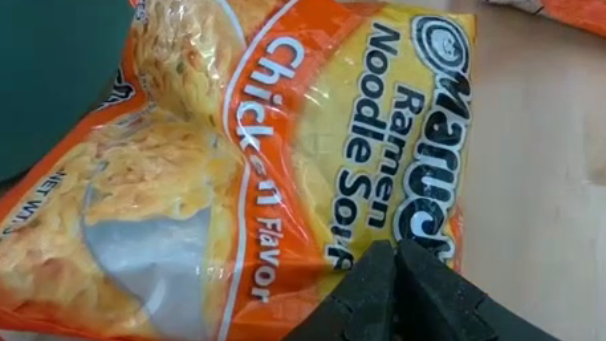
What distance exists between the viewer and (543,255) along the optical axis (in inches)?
4.43

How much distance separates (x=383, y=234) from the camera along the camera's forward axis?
94 mm

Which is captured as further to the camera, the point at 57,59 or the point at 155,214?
the point at 57,59

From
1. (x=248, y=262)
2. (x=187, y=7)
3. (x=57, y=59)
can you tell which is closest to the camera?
(x=248, y=262)

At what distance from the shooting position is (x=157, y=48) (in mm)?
111

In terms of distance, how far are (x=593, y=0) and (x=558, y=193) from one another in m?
0.087

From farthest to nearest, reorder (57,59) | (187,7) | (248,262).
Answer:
(57,59) → (187,7) → (248,262)

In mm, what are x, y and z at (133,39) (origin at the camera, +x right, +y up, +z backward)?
(-43, 34, -118)

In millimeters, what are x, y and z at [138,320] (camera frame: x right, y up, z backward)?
(-32, -30, -89)

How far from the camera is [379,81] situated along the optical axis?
0.100m

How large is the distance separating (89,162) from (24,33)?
0.190 ft

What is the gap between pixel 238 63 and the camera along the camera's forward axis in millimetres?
101

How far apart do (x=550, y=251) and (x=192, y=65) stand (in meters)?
0.106

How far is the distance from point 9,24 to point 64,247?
7.5 cm

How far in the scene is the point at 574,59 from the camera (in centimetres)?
15.5

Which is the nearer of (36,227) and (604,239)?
(36,227)

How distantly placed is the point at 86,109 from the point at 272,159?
0.333ft

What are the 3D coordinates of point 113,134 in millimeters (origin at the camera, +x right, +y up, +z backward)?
(-45, 8, -109)

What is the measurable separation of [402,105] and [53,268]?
79 mm

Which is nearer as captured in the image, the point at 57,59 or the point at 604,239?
the point at 604,239

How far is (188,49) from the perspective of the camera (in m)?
0.105

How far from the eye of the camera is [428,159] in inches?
3.87

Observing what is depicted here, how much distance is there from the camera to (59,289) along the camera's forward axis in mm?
87
